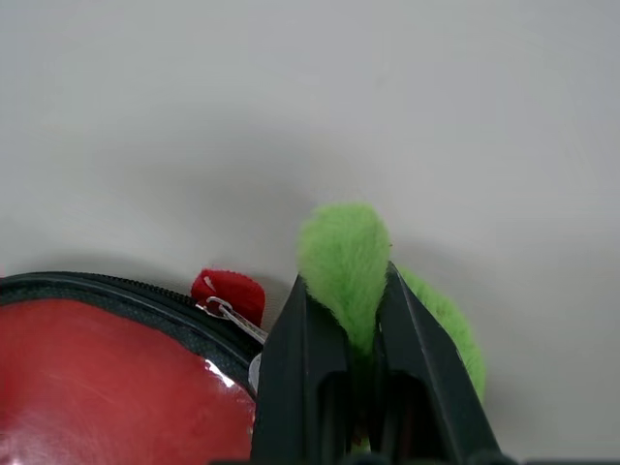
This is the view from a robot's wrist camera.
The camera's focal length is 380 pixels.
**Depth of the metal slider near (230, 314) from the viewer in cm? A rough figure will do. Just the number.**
11

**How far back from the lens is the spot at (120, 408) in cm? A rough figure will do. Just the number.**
11

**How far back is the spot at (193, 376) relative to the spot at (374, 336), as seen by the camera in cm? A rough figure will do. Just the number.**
4

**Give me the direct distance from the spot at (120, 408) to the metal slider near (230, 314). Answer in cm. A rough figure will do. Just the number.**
4

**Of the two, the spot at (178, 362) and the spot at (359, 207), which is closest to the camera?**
spot at (359, 207)

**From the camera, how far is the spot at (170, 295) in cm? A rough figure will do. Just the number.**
11

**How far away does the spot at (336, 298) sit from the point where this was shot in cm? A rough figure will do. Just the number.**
7

